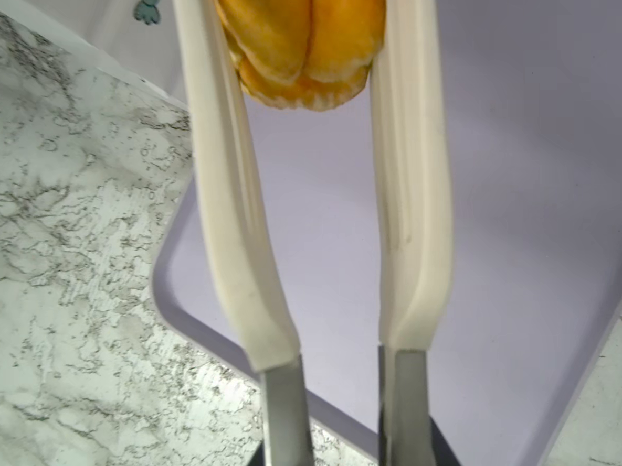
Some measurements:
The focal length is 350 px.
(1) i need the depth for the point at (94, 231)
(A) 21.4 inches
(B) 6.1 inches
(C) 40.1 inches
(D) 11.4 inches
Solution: D
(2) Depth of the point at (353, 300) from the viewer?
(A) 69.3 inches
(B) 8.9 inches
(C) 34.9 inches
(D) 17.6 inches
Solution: B
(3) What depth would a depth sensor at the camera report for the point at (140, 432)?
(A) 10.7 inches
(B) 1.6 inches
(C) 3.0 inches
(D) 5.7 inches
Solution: A
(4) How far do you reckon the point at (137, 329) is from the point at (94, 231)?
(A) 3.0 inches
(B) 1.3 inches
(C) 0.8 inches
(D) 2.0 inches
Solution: A
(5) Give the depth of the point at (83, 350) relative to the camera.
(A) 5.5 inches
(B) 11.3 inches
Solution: B
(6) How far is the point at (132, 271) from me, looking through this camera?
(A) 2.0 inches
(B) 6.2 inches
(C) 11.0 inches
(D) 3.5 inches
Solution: C
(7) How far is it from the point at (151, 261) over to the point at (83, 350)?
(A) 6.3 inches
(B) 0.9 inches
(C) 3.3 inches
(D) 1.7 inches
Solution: C
